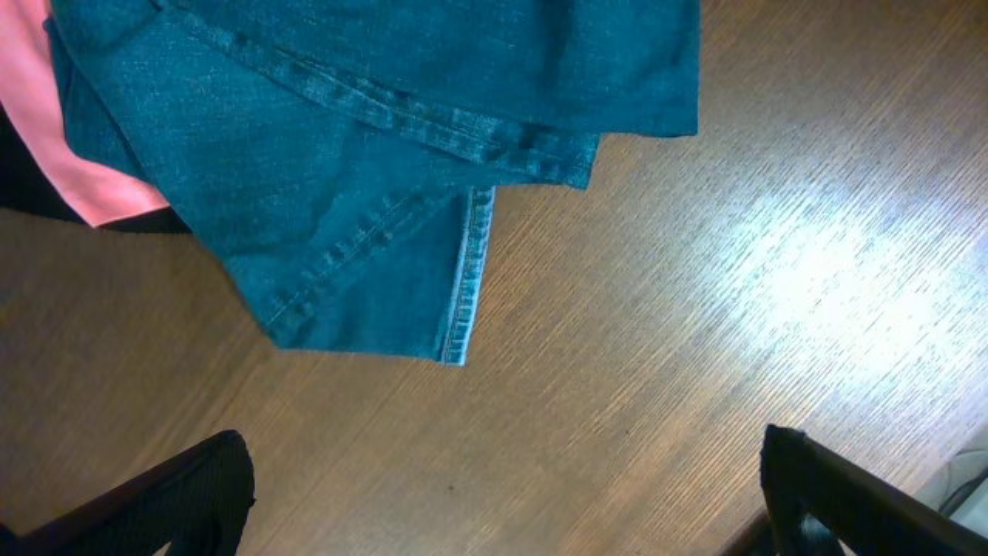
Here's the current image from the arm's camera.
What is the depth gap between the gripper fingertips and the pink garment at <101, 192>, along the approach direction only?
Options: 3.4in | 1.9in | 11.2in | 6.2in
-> 6.2in
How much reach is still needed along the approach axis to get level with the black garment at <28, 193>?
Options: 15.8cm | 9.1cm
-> 15.8cm
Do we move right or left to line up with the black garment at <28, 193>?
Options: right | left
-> left
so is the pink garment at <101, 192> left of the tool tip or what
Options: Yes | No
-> Yes
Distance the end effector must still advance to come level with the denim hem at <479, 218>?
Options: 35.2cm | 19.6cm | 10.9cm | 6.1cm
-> 19.6cm
